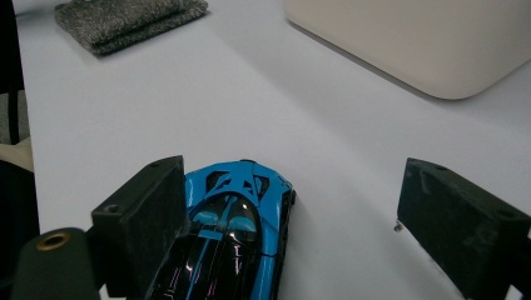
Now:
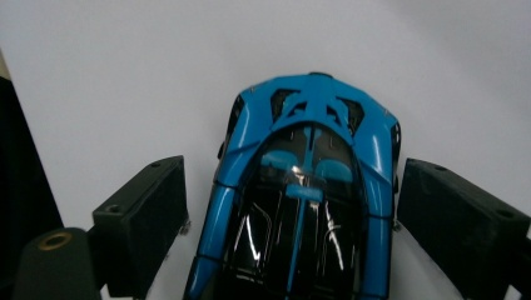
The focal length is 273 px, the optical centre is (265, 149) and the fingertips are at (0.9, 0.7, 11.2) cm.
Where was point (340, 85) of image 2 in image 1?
[258, 167]
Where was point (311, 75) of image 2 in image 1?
[240, 161]
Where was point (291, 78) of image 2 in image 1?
[225, 164]
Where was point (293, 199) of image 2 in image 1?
[201, 239]
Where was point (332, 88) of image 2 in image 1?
[252, 169]
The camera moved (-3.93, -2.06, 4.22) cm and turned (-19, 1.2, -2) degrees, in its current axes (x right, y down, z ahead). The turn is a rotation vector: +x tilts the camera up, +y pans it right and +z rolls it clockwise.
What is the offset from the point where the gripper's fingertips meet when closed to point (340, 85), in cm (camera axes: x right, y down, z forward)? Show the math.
In image 1: (258, 167)
Lens distortion: small
With the camera's turn undone = (258, 167) rotated by (19, -1.2, 2) degrees = (253, 74)
Parallax in x = 253 - 340 = -87 px
Pixels from centre = 253 - 265 = -12 px
Depth = (focal length * move right - pixels from centre * move ahead) / parallax = (273 * (-3.93) - (-12) * 4.22) / (-87) = (-1072.89 - (-50.64)) / (-87) = -1022.25 / (-87) = 11.8 cm
Right of the camera = (x - centre x) * depth / focal length = (340 - 265) * 11.8 / 273 = 3.2 cm
Down from the camera = (y - centre y) * depth / focal length = (85 - 149) * 11.8 / 273 = -2.8 cm
From the fingertips = (right, down, depth) - fingertips = (3.2, -2.8, 11.8) - (0.9, 0.7, 11.2) = (2.3, -3.5, 0.6) cm
Would closing now pinch that exact spot? no
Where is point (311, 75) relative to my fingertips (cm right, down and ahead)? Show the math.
In image 1: (240, 161)
Lens distortion: small
With the camera's turn undone = (240, 161) rotated by (19, -1.2, 2) degrees = (234, 67)
Parallax in x = 234 - 311 = -77 px
Pixels from centre = 234 - 265 = -31 px
Depth = (focal length * move right - pixels from centre * move ahead) / parallax = (273 * (-3.93) - (-31) * 4.22) / (-77) = (-1072.89 - (-130.82)) / (-77) = -942.07 / (-77) = 12.2 cm
Right of the camera = (x - centre x) * depth / focal length = (311 - 265) * 12.2 / 273 = 2.1 cm
Down from the camera = (y - centre y) * depth / focal length = (75 - 149) * 12.2 / 273 = -3.3 cm
From the fingertips = (right, down, depth) - fingertips = (2.1, -3.3, 12.2) - (0.9, 0.7, 11.2) = (1.2, -4.0, 1.0) cm
Would closing now pinch that exact spot? no
